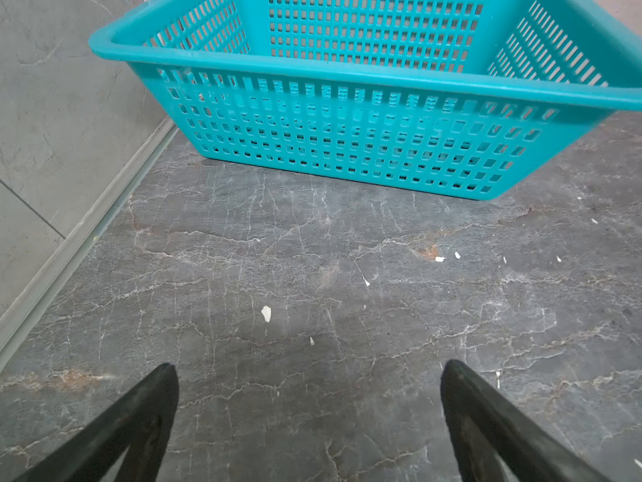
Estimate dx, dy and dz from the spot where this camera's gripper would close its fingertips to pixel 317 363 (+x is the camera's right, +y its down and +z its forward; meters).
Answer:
(0.003, 0.020, 0.066)

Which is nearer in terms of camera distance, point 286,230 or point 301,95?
point 301,95

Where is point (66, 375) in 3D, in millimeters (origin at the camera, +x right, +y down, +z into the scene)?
(-151, 74, 155)

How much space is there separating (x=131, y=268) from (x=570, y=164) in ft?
1.308

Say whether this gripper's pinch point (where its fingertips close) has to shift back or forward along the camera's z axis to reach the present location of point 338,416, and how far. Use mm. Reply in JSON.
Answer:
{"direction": "forward", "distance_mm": 52}

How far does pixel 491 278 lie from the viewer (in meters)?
0.196

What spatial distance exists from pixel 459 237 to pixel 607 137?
0.232 m

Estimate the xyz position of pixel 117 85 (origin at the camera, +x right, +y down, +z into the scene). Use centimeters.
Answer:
(-23.9, -17.1, 30.0)

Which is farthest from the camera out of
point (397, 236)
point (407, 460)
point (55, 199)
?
point (55, 199)

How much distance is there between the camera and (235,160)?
0.252m

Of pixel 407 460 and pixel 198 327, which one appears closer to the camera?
pixel 407 460

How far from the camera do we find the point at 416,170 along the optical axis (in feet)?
0.711

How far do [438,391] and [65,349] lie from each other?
225 millimetres

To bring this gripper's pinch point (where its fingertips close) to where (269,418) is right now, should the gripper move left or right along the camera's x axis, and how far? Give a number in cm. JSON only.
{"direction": "left", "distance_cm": 2.3}

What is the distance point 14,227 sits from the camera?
0.729ft

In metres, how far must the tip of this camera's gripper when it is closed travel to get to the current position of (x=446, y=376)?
0.048

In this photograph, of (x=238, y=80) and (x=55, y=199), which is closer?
(x=238, y=80)

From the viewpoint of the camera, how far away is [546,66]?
0.218m

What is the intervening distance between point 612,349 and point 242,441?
21.9cm

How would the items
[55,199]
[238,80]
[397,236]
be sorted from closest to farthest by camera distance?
[238,80], [397,236], [55,199]

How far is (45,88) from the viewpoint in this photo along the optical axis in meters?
0.228

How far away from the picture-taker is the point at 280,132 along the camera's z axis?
0.207 metres

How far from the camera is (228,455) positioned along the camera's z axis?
0.137 meters

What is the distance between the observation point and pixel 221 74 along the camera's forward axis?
0.166m

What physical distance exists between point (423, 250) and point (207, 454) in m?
0.179

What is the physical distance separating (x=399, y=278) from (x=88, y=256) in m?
0.235

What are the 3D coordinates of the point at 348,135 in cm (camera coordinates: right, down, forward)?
(2.0, -7.2, 19.5)
